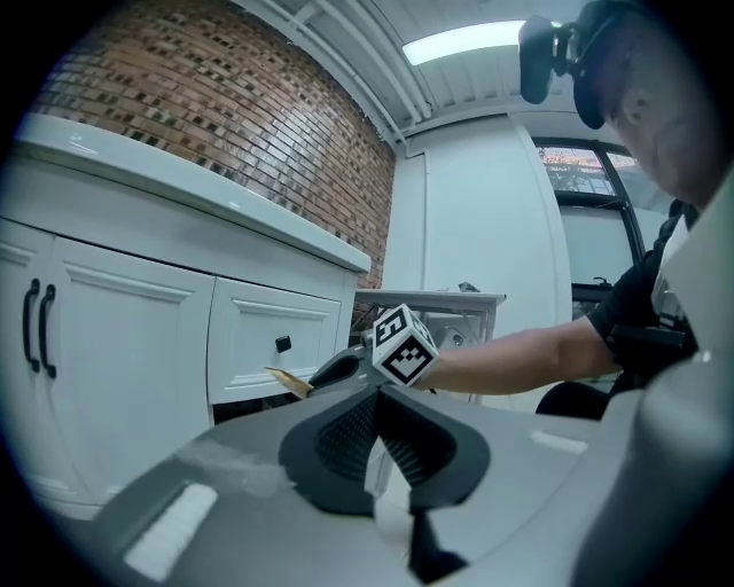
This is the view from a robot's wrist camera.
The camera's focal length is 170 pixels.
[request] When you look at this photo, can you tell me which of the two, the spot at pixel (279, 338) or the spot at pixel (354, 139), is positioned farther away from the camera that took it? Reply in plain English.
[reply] Out of the spot at pixel (279, 338) and the spot at pixel (354, 139), the one further from the camera is the spot at pixel (354, 139).
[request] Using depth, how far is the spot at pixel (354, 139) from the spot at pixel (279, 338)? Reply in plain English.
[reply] Between the spot at pixel (354, 139) and the spot at pixel (279, 338), the distance is 150.9 centimetres.
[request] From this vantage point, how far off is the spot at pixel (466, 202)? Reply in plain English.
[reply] Relative to the camera, the spot at pixel (466, 202) sits at a depth of 115.2 centimetres.
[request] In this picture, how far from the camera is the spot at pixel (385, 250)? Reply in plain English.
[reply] The spot at pixel (385, 250) has a depth from the camera of 146.5 centimetres.
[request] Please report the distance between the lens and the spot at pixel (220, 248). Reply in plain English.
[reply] Relative to the camera, the spot at pixel (220, 248) sits at a depth of 23.2 centimetres.
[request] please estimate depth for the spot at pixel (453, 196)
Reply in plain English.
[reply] The spot at pixel (453, 196) sits 121.0 centimetres from the camera.
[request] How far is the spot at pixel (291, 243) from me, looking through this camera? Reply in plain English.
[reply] Seen from the camera, the spot at pixel (291, 243) lies at a depth of 33.1 centimetres.
